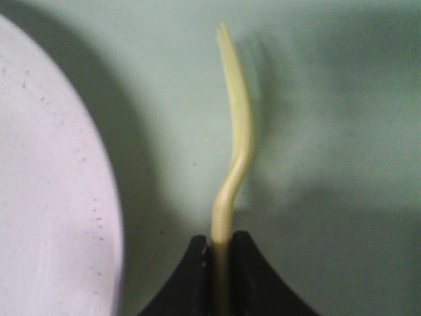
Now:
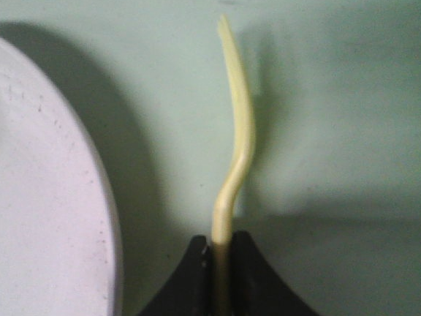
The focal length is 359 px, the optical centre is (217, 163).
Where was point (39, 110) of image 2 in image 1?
[24, 86]
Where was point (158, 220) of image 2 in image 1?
[152, 199]
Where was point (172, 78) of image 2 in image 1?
[167, 61]
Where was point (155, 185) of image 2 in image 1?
[149, 165]
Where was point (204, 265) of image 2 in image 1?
on the gripper
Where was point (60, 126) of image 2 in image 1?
[47, 104]
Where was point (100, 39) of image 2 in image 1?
[90, 17]
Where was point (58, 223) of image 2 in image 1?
[45, 203]
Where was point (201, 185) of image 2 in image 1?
[195, 165]
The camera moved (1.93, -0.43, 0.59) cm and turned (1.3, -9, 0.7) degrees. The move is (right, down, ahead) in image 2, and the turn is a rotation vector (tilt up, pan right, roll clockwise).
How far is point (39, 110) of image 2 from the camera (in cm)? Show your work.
In image 1: (24, 86)
Lens distortion: small
With the camera's turn undone = (24, 86) rotated by (-1.3, 9, -0.7) degrees = (91, 101)
Parallax in x = 91 - 39 = 52 px
Pixels from centre = 91 - 217 = -126 px
Depth = (focal length * move right - pixels from centre * move ahead) / parallax = (359 * 1.93 - (-126) * 0.59) / 52 = (692.87 - (-74.34)) / 52 = 767.21 / 52 = 14.8 cm
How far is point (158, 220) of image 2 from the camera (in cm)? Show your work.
In image 1: (152, 199)
Lens distortion: small
With the camera's turn undone = (152, 199) rotated by (-1.3, 9, -0.7) degrees = (209, 207)
Parallax in x = 209 - 158 = 51 px
Pixels from centre = 209 - 217 = -8 px
Depth = (focal length * move right - pixels from centre * move ahead) / parallax = (359 * 1.93 - (-8) * 0.59) / 51 = (692.87 - (-4.72)) / 51 = 697.59 / 51 = 13.7 cm
